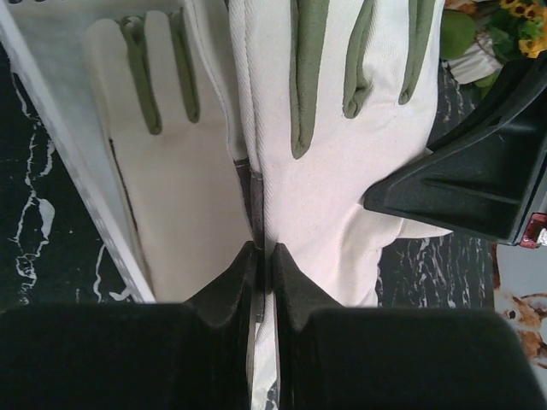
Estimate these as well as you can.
### Which sits further from the lens, the point at (485,138) or the point at (86,37)?
point at (86,37)

### What margin of depth does the point at (491,307) have over the point at (198,295) (inches)? Number only.
22.2

### What distance separates the point at (27,64) from the camera (inches)? Number only.
6.4

